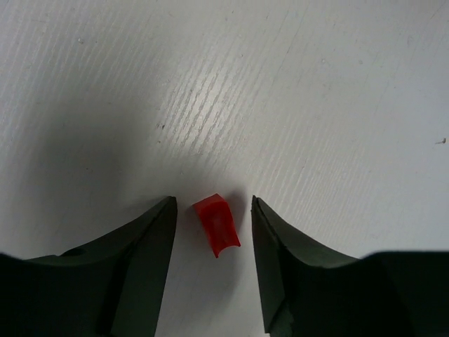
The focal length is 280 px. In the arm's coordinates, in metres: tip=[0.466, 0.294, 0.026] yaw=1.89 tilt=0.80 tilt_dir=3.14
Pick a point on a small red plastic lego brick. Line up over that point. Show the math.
Small red plastic lego brick: pixel (217, 225)
Going straight down, the gripper lands at: (213, 203)
Error right in the picture ≈ 0.002 m
Error up in the picture ≈ -0.012 m
Picture right, in the arm's axes = (cos(yaw), sin(yaw)) = (cos(1.89), sin(1.89)) = (-0.314, 0.949)
Picture up, in the arm's axes = (-sin(yaw), cos(yaw)) = (-0.949, -0.314)
Move = error right * picture right + error up * picture up = 0.002 * (-0.314, 0.949) + (-0.012) * (-0.949, -0.314) = (0.011, 0.006) m
Goal = tip + move = (0.466, 0.294) + (0.011, 0.006) = (0.477, 0.300) m
Length of the move = sqrt(0.011^2 + 0.006^2) = 0.013 m
Lined up before moving (within 0.02 m)? 0.013 < 0.02, so yes
